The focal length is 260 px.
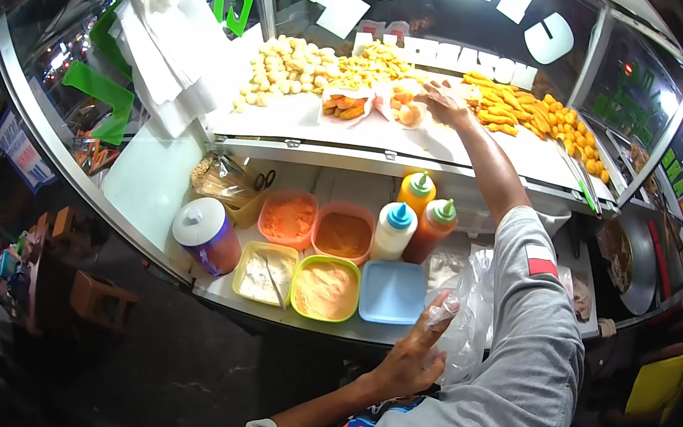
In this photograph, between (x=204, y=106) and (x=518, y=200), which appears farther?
(x=204, y=106)

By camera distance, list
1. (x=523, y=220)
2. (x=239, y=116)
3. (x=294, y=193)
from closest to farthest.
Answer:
(x=523, y=220) → (x=239, y=116) → (x=294, y=193)

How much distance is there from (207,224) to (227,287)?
179mm

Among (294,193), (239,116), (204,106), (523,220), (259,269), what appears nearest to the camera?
(523,220)

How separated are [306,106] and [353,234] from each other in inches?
13.86

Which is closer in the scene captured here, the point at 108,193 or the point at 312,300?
the point at 108,193

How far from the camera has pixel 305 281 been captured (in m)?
0.527

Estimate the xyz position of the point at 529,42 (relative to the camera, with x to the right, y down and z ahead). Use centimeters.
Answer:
(63.8, -56.4, 54.4)

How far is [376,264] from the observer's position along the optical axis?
0.511 meters

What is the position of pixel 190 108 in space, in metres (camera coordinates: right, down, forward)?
(-0.291, -0.201, 0.408)

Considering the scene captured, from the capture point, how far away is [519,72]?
65.7 centimetres

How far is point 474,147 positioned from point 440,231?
0.165 meters

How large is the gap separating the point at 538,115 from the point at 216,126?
3.147 ft

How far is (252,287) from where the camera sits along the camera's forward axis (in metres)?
0.529

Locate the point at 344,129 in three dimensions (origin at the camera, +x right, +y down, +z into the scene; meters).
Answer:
(0.007, -0.187, 0.553)

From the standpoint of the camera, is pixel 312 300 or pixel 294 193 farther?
pixel 294 193

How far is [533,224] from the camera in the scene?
261 millimetres

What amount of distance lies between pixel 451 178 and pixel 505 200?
10.49 inches

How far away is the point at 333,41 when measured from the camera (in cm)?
83.1

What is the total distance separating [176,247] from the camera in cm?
49.7

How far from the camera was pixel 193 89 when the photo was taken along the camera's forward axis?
0.377 metres

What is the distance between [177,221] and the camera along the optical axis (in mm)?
466

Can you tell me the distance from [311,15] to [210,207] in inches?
44.93
